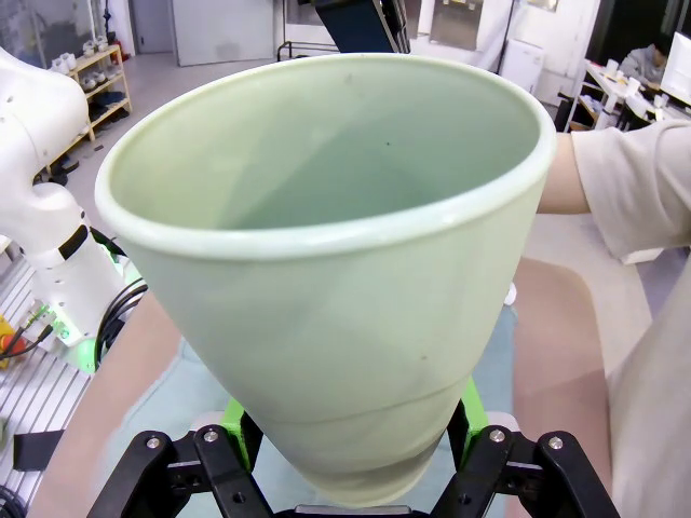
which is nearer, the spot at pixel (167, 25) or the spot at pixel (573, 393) The spot at pixel (573, 393).
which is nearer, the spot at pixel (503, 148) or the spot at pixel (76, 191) The spot at pixel (503, 148).
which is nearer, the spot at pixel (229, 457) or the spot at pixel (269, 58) The spot at pixel (229, 457).
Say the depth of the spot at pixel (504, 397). 36.7 centimeters.
